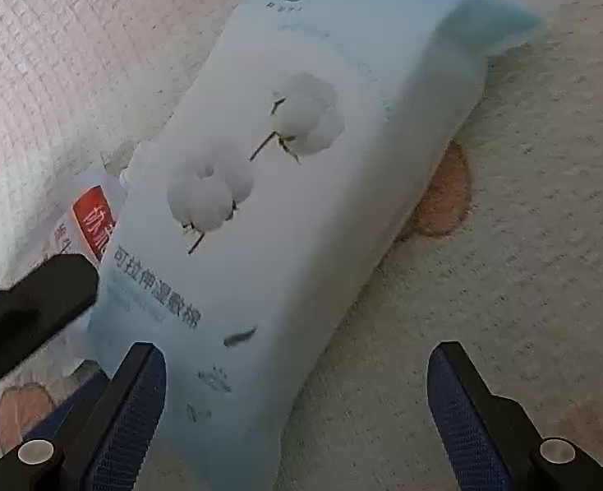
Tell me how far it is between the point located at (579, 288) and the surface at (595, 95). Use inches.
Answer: 2.5 inches
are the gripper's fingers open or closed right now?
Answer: open
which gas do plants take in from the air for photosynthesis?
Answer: carbon dioxide
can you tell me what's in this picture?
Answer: a pale blue and white soft pack with cotton bolls and chinese writing on it lies on a textured, light-coloured fabric, with a red and white wrapper beside it and black gripper fingers at the bottom.
